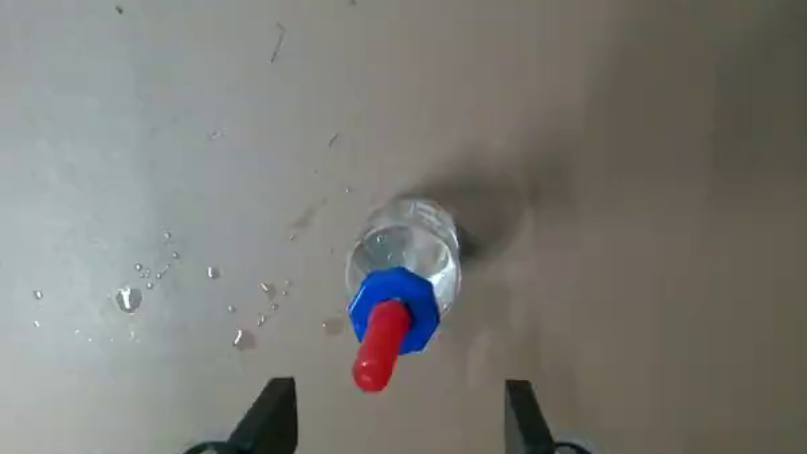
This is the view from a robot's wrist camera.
the red bulb left-right offset = Left by 7 mm
tool-frame up/down offset to the blue cap = Up by 23 mm
the blue cap lateral offset from jaws = Left by 5 mm
fingertip plane to the blue cap = 49 mm
